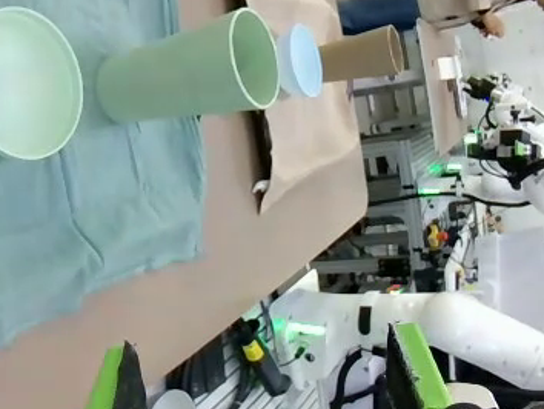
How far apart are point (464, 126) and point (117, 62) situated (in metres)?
2.648

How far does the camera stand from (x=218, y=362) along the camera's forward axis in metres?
0.914

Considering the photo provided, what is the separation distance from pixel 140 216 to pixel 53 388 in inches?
7.39

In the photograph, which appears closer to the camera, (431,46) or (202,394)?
(202,394)

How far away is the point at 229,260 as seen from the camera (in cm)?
71.9

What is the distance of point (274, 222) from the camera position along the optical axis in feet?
2.735

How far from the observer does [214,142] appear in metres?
0.700

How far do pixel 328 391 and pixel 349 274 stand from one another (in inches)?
66.93

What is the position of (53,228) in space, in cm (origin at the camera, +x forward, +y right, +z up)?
(44.9, -18.5, -2.2)

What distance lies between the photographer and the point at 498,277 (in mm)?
2675

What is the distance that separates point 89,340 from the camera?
0.489m

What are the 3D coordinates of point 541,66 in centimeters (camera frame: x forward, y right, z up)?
(428.5, 231.9, 111.7)

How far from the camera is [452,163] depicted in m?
2.822

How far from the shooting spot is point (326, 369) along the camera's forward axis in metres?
1.154

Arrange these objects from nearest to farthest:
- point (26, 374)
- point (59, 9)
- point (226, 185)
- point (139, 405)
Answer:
point (139, 405)
point (26, 374)
point (59, 9)
point (226, 185)

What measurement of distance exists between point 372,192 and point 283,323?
172.9 cm

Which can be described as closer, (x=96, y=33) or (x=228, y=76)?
(x=228, y=76)

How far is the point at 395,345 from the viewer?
0.126 metres

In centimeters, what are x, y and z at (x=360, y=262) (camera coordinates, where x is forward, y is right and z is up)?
(281.7, 45.1, -29.6)

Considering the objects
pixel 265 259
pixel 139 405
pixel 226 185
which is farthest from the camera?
pixel 265 259

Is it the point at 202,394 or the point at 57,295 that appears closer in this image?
the point at 57,295

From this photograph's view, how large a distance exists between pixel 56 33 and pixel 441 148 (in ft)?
7.329

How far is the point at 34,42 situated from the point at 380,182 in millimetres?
2472
